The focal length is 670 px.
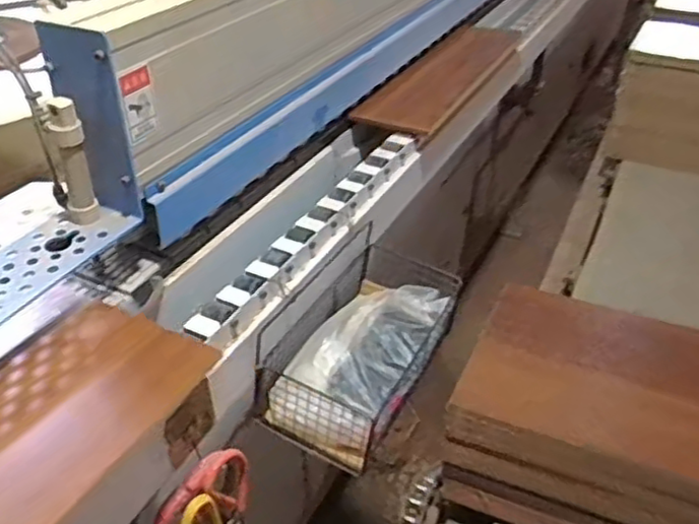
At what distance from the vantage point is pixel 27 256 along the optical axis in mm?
582

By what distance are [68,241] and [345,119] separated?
0.518 meters

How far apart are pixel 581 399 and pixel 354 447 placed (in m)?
0.243

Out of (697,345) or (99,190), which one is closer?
(99,190)

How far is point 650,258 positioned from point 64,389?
1064 mm

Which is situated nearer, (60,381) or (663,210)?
(60,381)

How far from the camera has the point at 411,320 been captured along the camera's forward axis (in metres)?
0.835

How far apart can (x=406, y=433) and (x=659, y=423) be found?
1097 millimetres

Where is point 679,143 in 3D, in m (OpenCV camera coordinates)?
(0.752, -0.270, 1.560)

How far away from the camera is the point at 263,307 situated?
2.221 ft

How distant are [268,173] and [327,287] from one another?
180mm

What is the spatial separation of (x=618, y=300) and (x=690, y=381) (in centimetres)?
64.2

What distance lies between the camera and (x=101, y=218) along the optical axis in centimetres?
62.8

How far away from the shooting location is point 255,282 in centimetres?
66.9

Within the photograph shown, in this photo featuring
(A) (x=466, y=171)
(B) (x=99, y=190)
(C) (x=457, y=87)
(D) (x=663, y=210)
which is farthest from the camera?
(A) (x=466, y=171)

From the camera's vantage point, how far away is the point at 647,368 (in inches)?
29.01

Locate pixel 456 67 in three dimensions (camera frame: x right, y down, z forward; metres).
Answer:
(0.166, -0.302, 1.048)

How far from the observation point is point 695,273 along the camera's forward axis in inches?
47.22

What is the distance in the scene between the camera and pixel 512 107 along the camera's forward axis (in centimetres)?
183.0

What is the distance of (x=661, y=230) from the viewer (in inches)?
48.26

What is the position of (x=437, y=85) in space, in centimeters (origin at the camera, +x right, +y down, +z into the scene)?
(13.6, -27.4, 105.0)

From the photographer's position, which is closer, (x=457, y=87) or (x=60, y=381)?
(x=60, y=381)

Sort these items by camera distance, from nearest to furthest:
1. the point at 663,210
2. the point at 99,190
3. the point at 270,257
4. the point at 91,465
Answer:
the point at 91,465 < the point at 99,190 < the point at 270,257 < the point at 663,210
